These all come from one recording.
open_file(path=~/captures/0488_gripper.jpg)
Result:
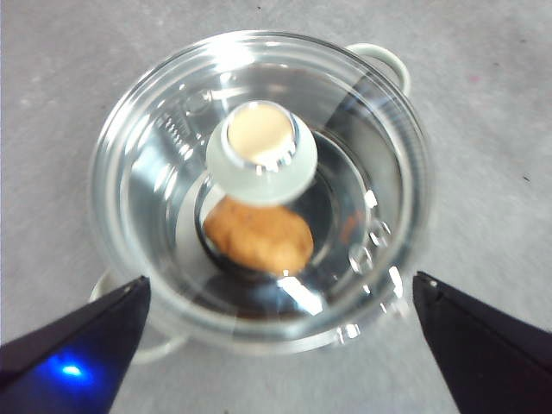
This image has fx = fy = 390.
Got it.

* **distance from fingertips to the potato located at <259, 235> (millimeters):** 179
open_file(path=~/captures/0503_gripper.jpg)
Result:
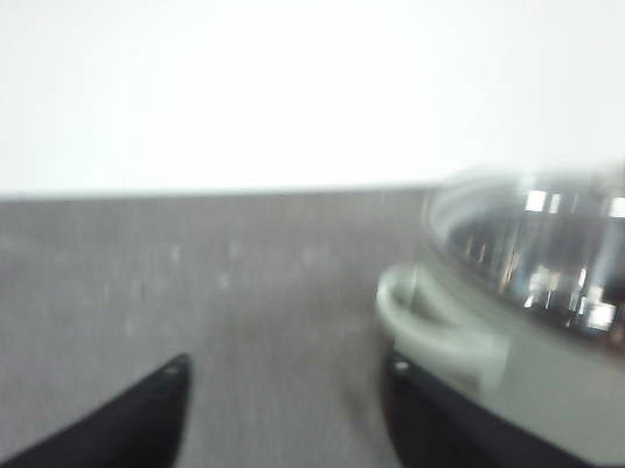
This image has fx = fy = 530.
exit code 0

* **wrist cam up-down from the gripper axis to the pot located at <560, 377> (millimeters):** 47 down
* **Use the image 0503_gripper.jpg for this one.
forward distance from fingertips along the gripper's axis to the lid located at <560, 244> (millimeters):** 252
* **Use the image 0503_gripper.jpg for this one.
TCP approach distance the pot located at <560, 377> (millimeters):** 70
